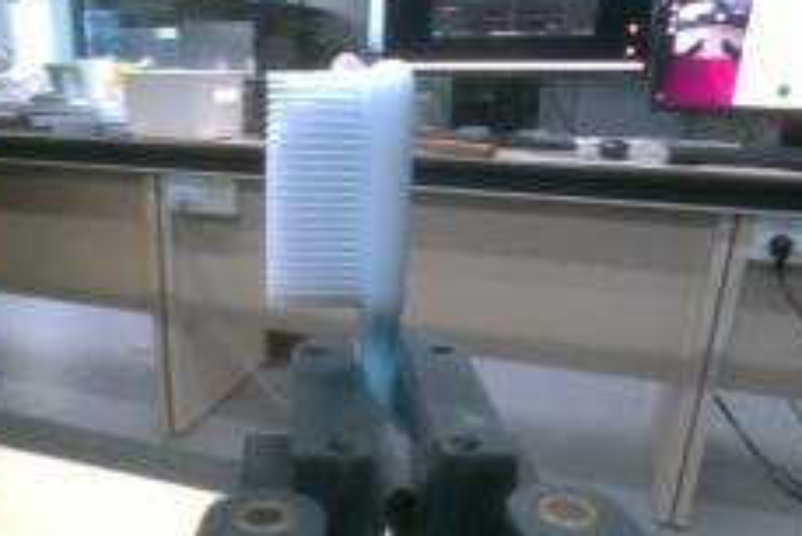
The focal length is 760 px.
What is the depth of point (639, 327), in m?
1.484
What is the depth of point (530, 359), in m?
1.592
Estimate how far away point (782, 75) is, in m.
1.489
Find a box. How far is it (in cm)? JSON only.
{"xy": [183, 106], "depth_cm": 163.5}
